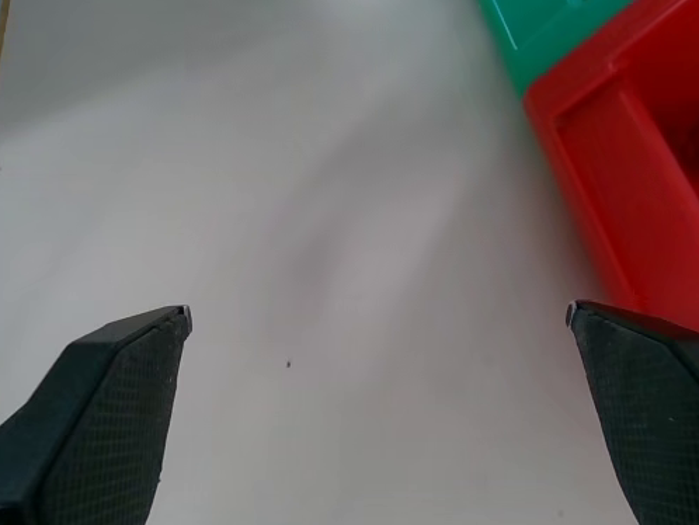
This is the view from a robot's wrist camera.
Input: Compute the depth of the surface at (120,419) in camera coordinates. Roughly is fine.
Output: Approx. 71 mm.
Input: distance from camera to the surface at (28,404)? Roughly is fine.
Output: Approx. 64 mm.
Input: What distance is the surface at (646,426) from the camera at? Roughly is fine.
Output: Approx. 76 mm.
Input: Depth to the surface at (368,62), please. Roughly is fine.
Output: Approx. 216 mm.
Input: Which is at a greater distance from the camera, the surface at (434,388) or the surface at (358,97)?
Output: The surface at (358,97).
